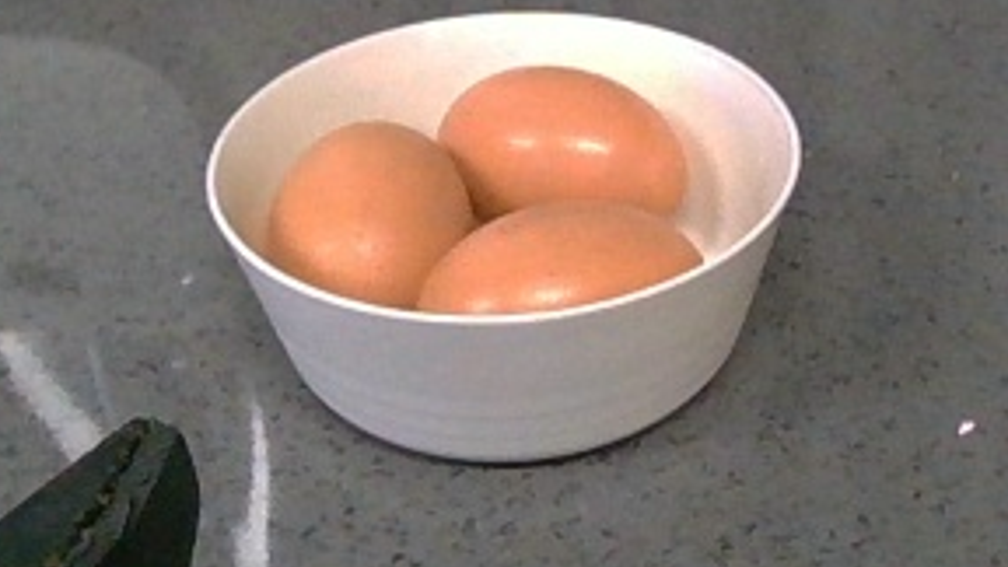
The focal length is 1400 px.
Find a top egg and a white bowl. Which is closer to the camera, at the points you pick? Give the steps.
Top egg: pixel (537, 131), depth: about 29.9 cm
White bowl: pixel (484, 390), depth: about 24.5 cm
Depths: 24.5 < 29.9
Closer: white bowl
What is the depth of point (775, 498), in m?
0.258
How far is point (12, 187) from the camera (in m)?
0.359
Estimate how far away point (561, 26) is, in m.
0.325
